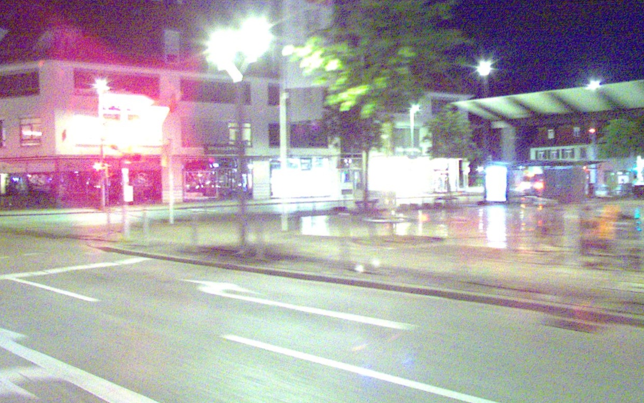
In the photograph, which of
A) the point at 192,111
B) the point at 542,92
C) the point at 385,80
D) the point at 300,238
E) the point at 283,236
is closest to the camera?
the point at 542,92

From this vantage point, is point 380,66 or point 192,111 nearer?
point 380,66

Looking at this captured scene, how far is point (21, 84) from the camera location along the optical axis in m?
36.3

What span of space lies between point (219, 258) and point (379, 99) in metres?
5.08

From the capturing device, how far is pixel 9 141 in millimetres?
36655

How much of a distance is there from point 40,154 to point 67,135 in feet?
7.65

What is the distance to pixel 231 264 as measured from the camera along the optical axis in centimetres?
983

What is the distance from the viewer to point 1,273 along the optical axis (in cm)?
970

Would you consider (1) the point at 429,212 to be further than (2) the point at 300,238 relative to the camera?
Yes

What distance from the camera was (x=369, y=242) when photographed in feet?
38.4

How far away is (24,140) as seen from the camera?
36.5m

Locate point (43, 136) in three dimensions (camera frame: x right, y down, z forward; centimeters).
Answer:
(-1955, -439, 3570)

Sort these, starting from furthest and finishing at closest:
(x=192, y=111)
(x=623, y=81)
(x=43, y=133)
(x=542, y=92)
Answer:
(x=192, y=111) > (x=43, y=133) > (x=542, y=92) > (x=623, y=81)

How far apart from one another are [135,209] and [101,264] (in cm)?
2832

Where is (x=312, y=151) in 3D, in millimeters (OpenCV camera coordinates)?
(-884, -4384, 46721)

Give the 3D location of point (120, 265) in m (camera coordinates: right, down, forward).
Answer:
(-4.17, 1.27, 10.65)

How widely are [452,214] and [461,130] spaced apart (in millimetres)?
5366

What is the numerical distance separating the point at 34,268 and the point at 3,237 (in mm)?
9299

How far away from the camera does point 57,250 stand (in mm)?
13742

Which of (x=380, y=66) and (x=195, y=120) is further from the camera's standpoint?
(x=195, y=120)

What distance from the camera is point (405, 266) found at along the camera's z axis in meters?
8.87

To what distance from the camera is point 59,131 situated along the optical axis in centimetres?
3554

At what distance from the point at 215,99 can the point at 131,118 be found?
22.9 ft
